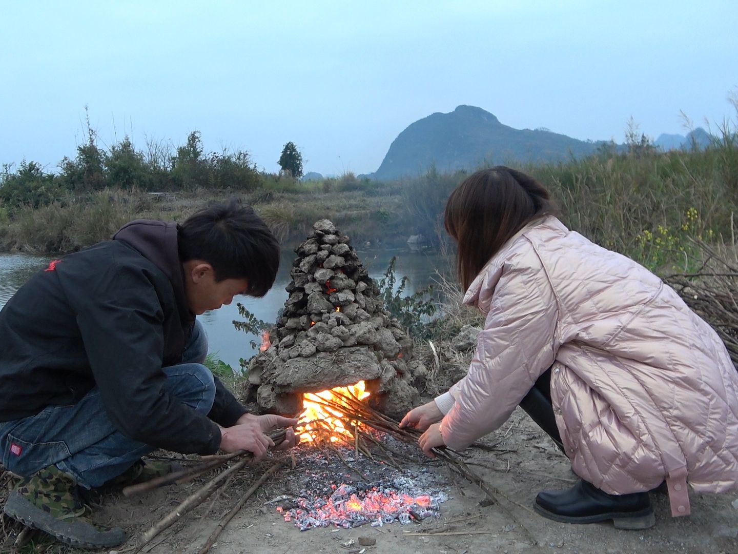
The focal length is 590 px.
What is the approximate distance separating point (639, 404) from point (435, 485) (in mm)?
1079

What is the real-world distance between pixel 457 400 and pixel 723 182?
7.39m

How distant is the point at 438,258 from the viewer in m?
9.36

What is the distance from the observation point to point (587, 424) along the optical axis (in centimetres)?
191

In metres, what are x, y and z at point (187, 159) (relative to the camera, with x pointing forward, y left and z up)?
(11.87, 3.68, 2.38)

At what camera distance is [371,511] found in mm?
2370

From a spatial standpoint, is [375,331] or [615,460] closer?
[615,460]

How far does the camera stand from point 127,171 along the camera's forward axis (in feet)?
35.1

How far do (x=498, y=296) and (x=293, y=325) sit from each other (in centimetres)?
159

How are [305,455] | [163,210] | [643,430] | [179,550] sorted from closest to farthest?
[643,430] < [179,550] < [305,455] < [163,210]

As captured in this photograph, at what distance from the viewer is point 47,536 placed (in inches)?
88.5

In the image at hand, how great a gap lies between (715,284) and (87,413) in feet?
12.9

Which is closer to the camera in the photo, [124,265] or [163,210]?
[124,265]

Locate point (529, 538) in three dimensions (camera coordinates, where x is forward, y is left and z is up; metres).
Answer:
(2.09, -0.57, -0.92)

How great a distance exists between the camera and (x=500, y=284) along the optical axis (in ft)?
6.63

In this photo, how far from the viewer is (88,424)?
7.29 feet

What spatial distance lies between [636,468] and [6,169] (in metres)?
12.4

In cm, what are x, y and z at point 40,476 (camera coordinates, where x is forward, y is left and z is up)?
(220, 124, -75)

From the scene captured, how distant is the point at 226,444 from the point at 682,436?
159cm

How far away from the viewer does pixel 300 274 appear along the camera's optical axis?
342cm

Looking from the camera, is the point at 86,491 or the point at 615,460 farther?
the point at 86,491

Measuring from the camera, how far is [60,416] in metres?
2.19

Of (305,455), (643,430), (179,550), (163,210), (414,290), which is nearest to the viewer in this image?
(643,430)
